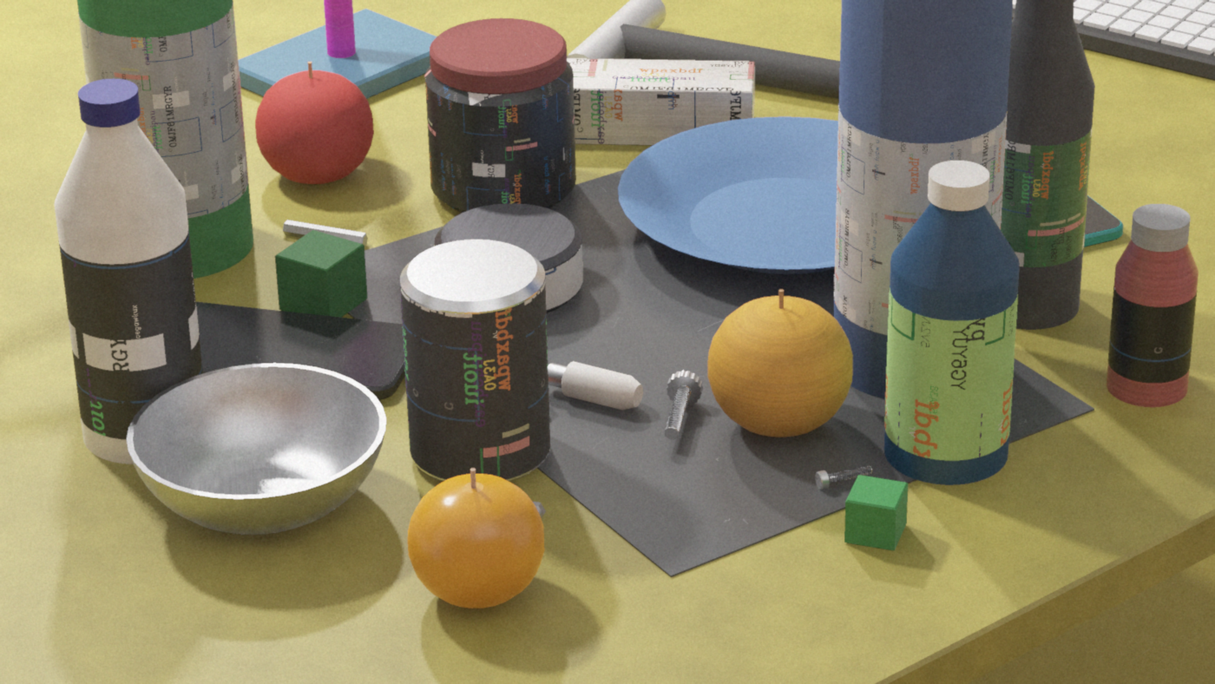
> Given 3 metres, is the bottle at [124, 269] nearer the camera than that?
yes
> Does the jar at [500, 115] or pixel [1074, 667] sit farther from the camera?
It's pixel [1074, 667].
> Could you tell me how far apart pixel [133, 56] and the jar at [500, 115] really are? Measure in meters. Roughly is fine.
That's roughly 0.2 metres.
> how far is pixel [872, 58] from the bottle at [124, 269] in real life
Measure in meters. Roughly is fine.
My estimate is 0.4 metres.
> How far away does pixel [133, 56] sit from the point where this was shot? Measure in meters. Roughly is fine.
1.7 metres.
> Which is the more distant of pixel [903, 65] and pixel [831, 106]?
That's pixel [831, 106].
